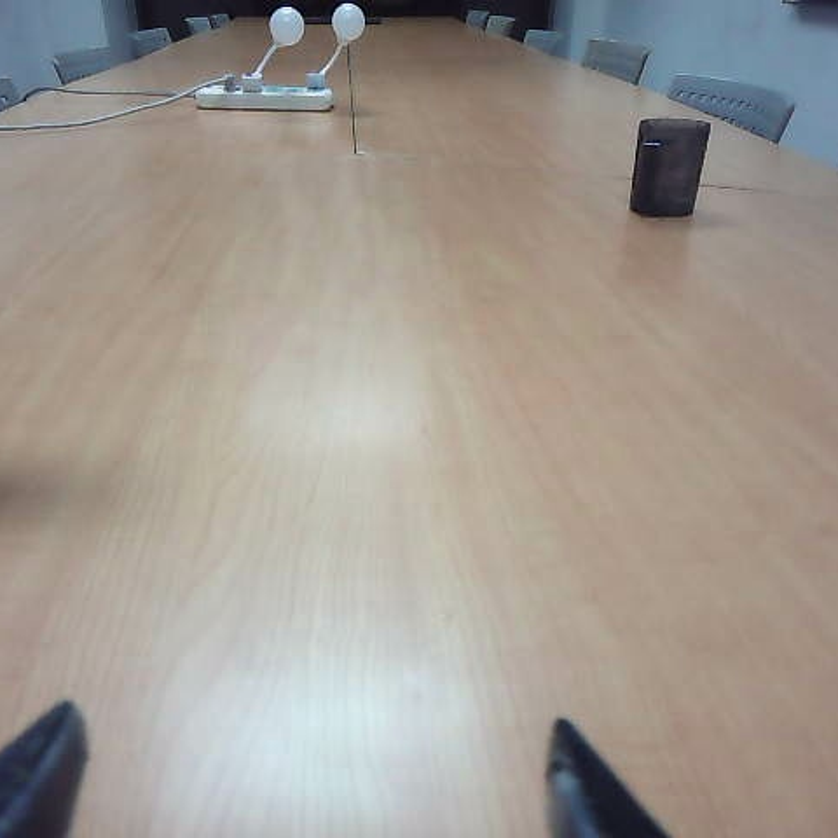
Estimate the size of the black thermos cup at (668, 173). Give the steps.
True span ~ 10.1 cm
Endpoints: (663, 216), (675, 119)
Apparent span = sqrt((675 - 663)**2 + (216 - 119)**2) = 98 px
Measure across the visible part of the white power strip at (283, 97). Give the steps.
True span ~ 27.1 cm
Endpoints: (196, 96), (332, 99)
Apparent span = sqrt((332 - 196)**2 + (99 - 96)**2) = 136 px
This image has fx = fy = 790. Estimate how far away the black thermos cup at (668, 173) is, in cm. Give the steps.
Depth = focal length * true span / apparent span = 790 * 10.1 / 98 = 81.4 cm
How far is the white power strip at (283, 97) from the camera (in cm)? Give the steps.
Depth = focal length * true span / apparent span = 790 * 27.1 / 136 = 157.4 cm
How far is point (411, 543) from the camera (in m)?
0.36
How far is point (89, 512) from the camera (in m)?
0.39
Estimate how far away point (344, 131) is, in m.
1.38
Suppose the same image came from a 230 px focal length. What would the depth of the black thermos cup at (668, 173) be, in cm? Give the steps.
Depth = focal length * true span / apparent span = 230 * 10.1 / 98 = 23.7 cm
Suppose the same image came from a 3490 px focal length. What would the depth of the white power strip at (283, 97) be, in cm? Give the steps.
Depth = focal length * true span / apparent span = 3490 * 27.1 / 136 = 695.4 cm
